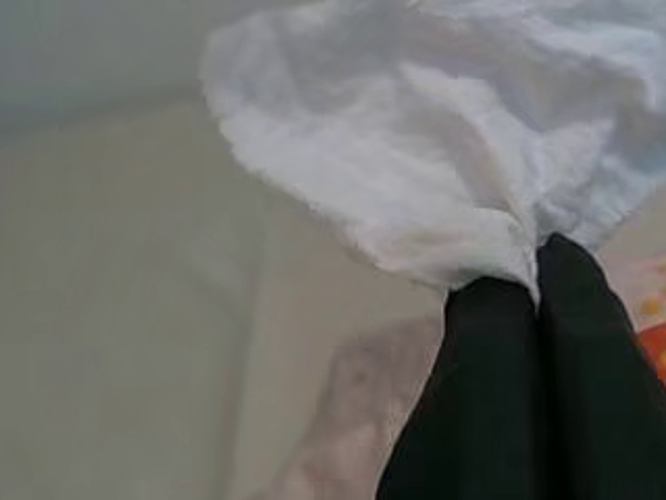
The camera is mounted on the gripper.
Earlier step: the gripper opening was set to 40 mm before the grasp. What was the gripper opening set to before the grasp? The gripper opening was set to 40 mm.
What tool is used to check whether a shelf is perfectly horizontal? A spirit level
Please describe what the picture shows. Two dark gripper fingers pinch a crumpled white cloth-like piece above a pale surface, with a dull pinkish patch below and a bit of orange-red at the right edge.
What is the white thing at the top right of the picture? It is a piece of crumpled white material that looks like cloth.
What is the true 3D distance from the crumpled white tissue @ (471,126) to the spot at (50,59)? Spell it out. Eighty-five centimetres.
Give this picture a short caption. Gripper holding white fabric
